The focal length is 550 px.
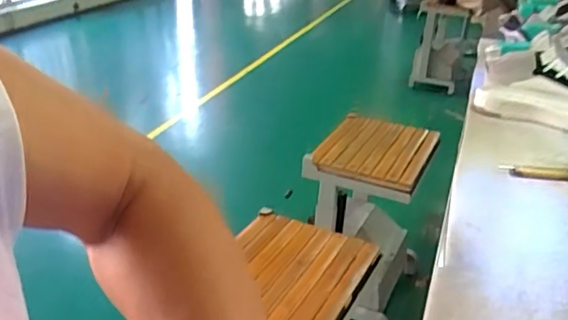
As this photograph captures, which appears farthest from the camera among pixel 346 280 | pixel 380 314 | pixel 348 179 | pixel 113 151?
pixel 380 314

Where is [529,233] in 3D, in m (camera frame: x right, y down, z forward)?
(0.320, 0.097, 0.727)

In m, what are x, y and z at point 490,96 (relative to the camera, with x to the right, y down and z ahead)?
(0.415, -0.125, 1.133)

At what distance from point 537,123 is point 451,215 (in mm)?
426

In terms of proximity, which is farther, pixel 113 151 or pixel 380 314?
pixel 380 314

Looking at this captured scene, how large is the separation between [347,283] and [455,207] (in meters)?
0.33

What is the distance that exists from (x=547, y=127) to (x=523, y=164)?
7.88 inches

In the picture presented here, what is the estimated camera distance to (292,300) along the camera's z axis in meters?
0.98

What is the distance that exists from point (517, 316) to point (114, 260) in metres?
0.44

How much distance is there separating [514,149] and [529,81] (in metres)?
0.23

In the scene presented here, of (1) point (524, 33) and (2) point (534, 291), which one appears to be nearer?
(2) point (534, 291)

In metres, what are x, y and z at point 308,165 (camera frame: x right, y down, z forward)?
(0.062, 0.017, 1.454)

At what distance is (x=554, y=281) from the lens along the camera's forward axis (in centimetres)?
63.1

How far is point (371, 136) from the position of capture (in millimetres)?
1649

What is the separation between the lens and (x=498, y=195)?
2.678ft

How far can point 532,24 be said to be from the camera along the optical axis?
1.25m

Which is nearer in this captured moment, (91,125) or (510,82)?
(91,125)

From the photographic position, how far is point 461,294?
2.036 ft

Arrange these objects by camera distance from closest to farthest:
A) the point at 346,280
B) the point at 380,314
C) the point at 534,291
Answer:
the point at 534,291
the point at 346,280
the point at 380,314

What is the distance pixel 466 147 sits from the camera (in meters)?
0.98

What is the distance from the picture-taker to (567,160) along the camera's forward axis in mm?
930

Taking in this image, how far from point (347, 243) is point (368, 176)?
0.31 meters

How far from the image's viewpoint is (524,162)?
3.009 ft
